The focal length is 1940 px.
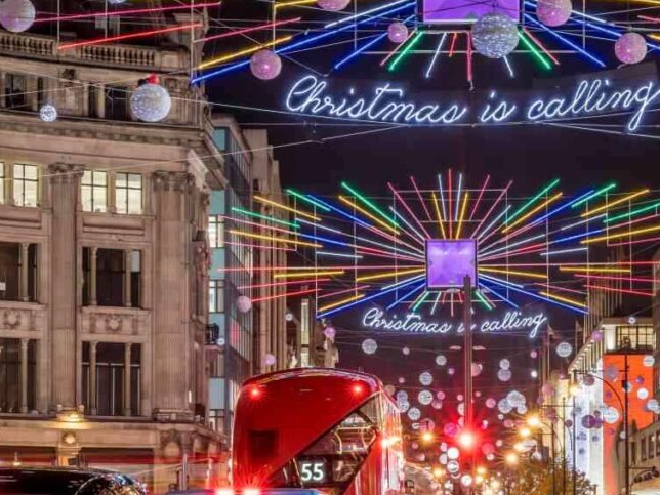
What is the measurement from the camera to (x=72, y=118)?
71.7 m

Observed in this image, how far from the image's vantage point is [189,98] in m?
74.3

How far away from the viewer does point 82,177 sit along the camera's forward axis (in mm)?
72547

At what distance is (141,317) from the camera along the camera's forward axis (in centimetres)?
7401

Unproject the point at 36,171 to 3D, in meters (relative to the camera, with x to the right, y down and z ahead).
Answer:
(-10.76, -2.78, 71.66)

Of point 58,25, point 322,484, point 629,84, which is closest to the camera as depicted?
point 322,484

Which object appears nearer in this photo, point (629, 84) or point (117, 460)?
point (629, 84)

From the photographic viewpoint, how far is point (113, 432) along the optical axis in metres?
72.1

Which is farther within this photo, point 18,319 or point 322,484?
point 18,319

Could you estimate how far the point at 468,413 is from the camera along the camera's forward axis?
47534 mm

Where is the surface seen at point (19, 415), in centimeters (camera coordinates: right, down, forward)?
(-1102, 598, 6961)

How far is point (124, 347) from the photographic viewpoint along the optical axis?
7360 centimetres

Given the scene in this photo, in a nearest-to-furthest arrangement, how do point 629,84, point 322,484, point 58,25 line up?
1. point 322,484
2. point 629,84
3. point 58,25

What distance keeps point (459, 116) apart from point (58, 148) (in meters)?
40.2

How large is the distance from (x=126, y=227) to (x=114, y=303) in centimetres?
295

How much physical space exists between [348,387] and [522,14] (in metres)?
6.14

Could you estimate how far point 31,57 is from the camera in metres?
70.0

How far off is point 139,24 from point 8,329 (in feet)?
44.2

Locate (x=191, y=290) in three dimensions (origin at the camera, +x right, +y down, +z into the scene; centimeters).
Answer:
(-537, 167, 7551)

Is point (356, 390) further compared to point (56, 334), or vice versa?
point (56, 334)

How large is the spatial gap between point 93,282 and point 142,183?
14.2ft

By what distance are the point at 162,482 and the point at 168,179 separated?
11443 millimetres

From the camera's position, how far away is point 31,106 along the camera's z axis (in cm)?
7128
